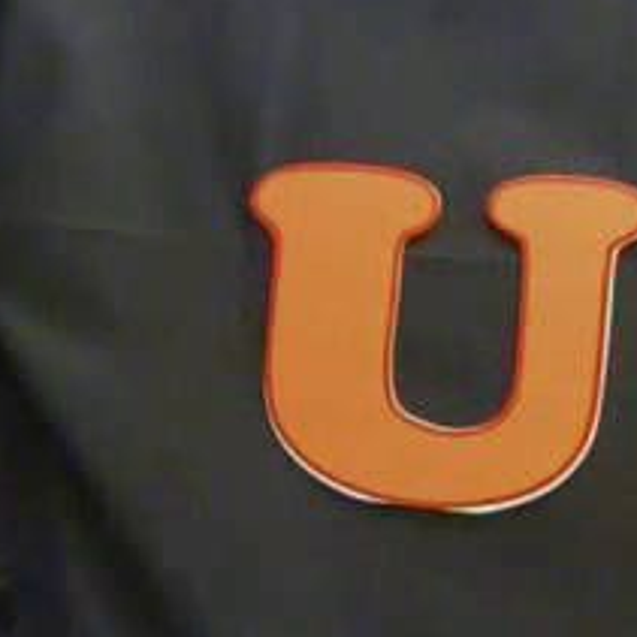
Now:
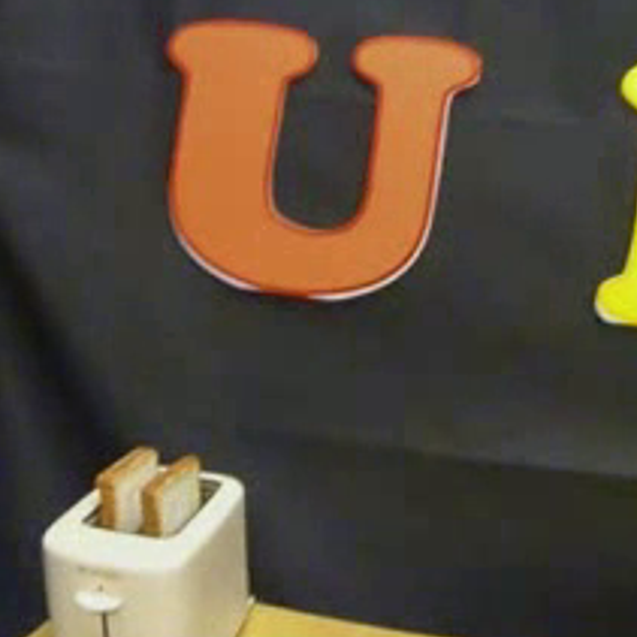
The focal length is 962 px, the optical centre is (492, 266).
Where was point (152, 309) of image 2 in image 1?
[255, 528]
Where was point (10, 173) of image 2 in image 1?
[69, 356]
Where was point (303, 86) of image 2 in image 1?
[426, 245]
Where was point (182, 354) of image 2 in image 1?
[295, 582]
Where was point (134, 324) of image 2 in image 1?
[233, 546]
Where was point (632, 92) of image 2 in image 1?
out of view
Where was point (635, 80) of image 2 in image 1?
out of view
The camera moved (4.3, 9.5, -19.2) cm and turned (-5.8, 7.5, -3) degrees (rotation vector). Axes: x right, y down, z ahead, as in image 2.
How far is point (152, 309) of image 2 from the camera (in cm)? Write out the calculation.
Match in image 1: (255, 528)
Lens distortion: too large to triangulate
Estimated depth: about 88.7 cm
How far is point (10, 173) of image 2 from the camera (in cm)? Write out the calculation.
Match in image 1: (69, 356)
Lens distortion: too large to triangulate
Estimated depth: about 86.2 cm
